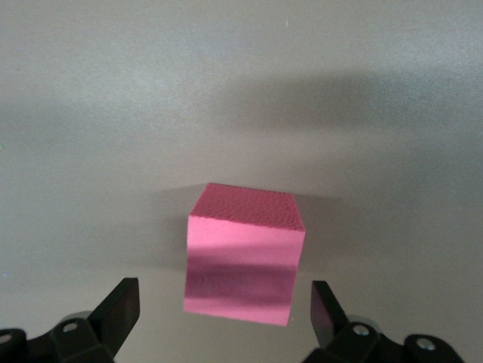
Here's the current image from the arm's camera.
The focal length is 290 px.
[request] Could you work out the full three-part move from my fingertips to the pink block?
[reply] 0.012 m to the right, then 0.039 m up, then 0.012 m back
